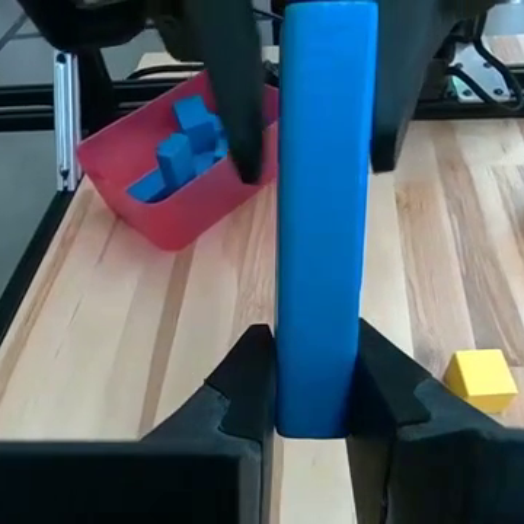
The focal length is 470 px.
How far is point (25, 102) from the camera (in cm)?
58.6
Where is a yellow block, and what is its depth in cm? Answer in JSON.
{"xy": [479, 379], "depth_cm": 28.6}
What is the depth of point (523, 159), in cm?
45.0
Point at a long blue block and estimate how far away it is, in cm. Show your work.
Pixel: (328, 67)
Opposite edges: (279, 218), (365, 220)
Apparent size = sqrt((365 - 279)^2 + (220 - 218)^2) = 86 px
Actual size ≈ 1.5 cm
Depth = focal length * actual size / apparent size = 470 * 1.5 / 86 = 8.2 cm
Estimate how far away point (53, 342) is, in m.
0.372
